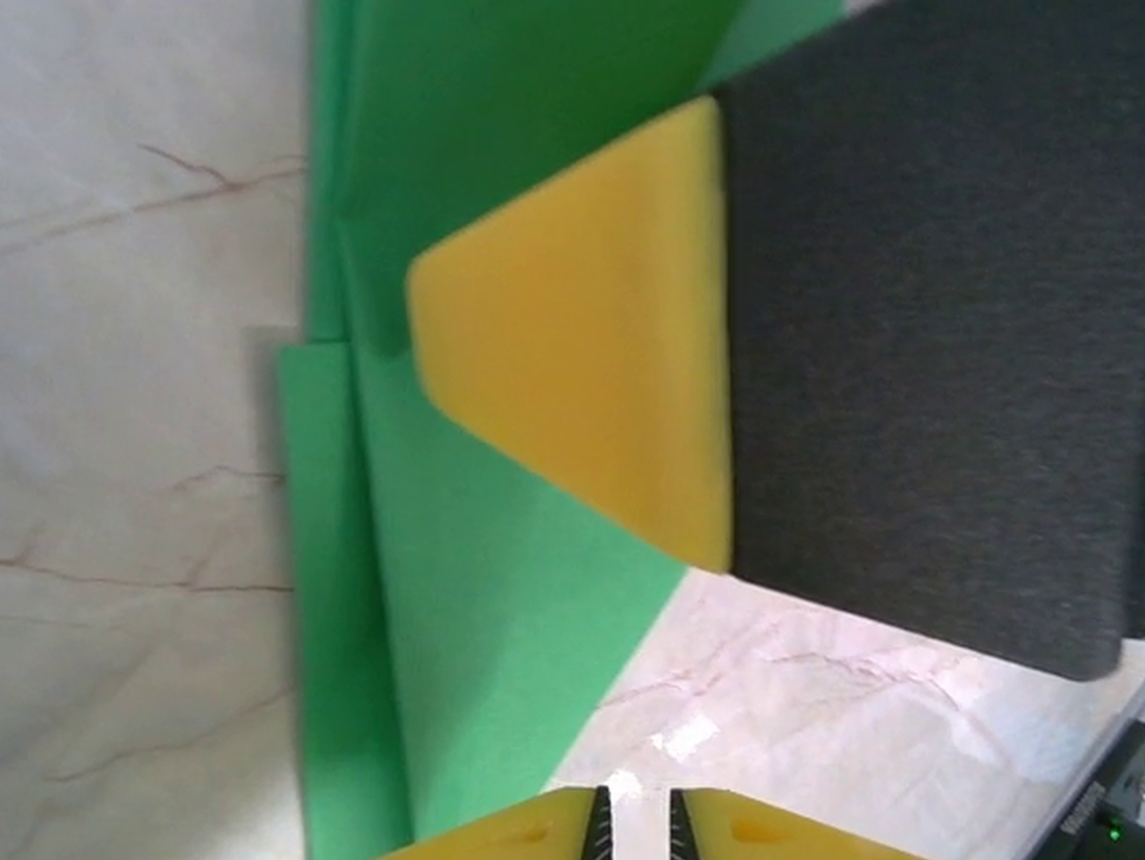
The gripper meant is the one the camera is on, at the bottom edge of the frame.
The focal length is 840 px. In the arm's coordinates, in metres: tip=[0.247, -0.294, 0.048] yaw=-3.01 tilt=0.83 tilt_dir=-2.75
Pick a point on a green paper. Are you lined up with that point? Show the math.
Green paper: pixel (350, 729)
Where the gripper would land, going straight down: (464, 729)
Offset right in the image: about -0.016 m
Offset up in the image: about 0.006 m
Image right, in the arm's axes = (cos(yaw), sin(yaw)) = (cos(-3.01), sin(-3.01)) = (-0.991, -0.131)
Image up, in the arm's axes = (-sin(yaw), cos(yaw)) = (0.131, -0.991)
Move = offset right * image right + offset up * image up = -0.016 * (-0.991, -0.131) + 0.006 * (0.131, -0.991) = (0.017, -0.004) m
Target = tip + move = (0.247, -0.294) + (0.017, -0.004) = (0.264, -0.298) m
Distance to move = sqrt(0.017^2 + (-0.004)^2) = 0.017 m
Lined up (within 0.02 m)? 0.017 < 0.02, so yes
